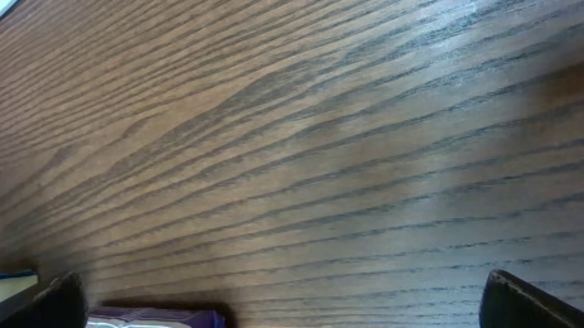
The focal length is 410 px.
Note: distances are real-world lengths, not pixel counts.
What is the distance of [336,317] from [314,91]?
0.103 meters

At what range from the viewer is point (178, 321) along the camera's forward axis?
0.217 m

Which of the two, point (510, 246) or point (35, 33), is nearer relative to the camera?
point (510, 246)

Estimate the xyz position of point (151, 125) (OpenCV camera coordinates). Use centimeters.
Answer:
(-7.4, -2.0, 21.3)

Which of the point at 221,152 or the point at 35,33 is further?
the point at 35,33

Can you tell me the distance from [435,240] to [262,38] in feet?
0.351

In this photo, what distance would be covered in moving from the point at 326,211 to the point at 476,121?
0.231ft

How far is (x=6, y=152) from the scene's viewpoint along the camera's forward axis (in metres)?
0.285

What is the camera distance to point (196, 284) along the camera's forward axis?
0.229 m

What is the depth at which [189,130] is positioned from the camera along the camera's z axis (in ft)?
0.663

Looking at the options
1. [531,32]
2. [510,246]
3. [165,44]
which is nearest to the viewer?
[531,32]

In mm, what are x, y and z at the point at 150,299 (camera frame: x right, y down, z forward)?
(-86, 83, 252)

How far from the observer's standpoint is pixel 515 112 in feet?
0.446

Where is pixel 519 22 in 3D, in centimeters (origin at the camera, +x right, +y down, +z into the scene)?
(7.2, -4.5, 12.8)

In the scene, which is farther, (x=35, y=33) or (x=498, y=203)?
(x=35, y=33)

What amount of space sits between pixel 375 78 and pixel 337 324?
0.371ft

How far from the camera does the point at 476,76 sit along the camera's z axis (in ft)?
0.453

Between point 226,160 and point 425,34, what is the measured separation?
0.105m

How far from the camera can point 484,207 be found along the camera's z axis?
0.149 m

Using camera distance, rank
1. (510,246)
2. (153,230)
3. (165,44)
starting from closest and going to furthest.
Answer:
(510,246) < (165,44) < (153,230)

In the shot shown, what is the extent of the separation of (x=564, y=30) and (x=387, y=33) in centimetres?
5.4

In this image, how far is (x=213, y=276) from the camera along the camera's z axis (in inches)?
8.72

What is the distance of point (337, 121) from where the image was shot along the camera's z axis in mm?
165
